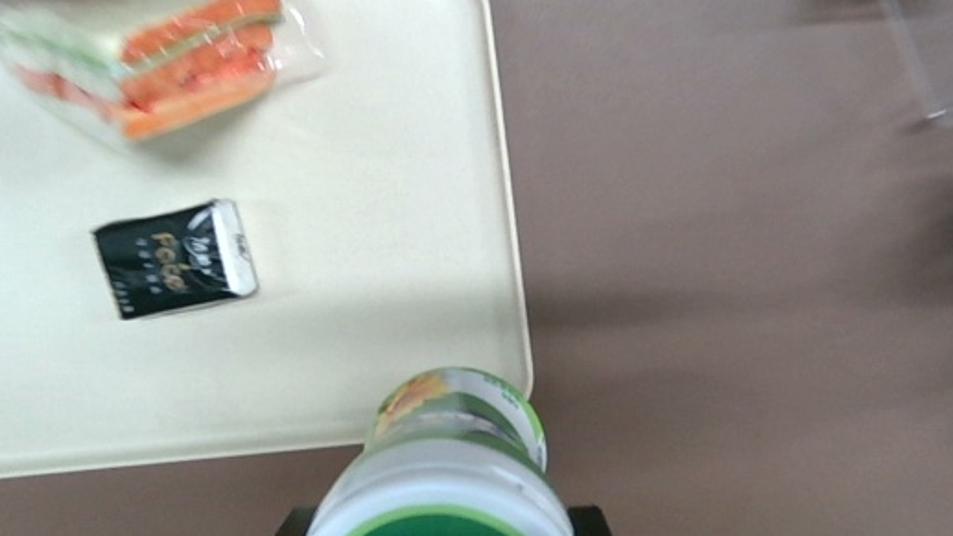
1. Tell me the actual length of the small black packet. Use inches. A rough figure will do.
around 3 inches
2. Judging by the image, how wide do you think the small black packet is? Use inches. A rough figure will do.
around 2 inches
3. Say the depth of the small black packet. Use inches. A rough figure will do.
around 15 inches
